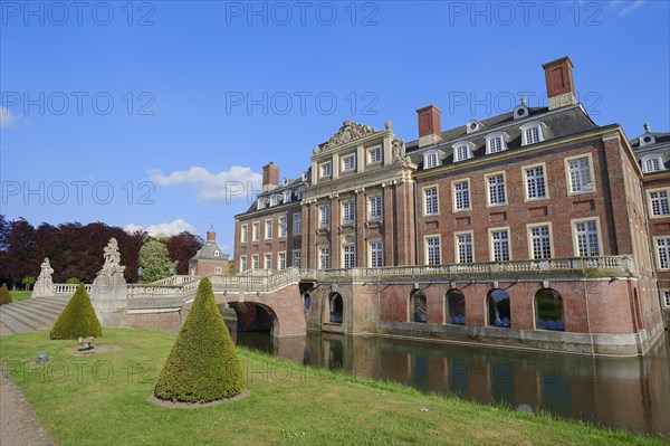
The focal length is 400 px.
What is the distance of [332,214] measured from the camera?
3250 cm

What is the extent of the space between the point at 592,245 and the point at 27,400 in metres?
23.5

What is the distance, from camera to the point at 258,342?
2422cm

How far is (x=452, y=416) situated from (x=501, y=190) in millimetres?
19557

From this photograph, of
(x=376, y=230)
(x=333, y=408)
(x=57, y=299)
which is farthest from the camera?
(x=376, y=230)

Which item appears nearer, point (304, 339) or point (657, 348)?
point (657, 348)

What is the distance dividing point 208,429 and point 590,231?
70.4 feet

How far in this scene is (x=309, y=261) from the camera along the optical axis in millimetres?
33844

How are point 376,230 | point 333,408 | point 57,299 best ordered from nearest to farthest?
point 333,408
point 57,299
point 376,230

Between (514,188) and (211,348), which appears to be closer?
(211,348)

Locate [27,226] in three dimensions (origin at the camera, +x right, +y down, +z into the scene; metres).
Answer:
(-36.03, 0.39, 46.72)

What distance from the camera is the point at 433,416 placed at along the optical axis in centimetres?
727

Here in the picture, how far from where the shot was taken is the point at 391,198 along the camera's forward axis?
28.6m

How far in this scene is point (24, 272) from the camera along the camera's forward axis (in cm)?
4481

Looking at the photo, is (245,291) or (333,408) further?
(245,291)

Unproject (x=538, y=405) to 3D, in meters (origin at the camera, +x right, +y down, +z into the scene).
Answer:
(5.41, 4.83, 10.59)

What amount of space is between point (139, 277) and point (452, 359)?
4457 centimetres

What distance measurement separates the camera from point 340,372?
14.5 m

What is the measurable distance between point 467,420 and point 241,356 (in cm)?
888

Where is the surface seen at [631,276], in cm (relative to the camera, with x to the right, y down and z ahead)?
(1341, 242, 1805)

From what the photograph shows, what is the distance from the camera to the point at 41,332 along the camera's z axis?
623 inches

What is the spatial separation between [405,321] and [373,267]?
4.47m

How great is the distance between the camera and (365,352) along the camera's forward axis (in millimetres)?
19938
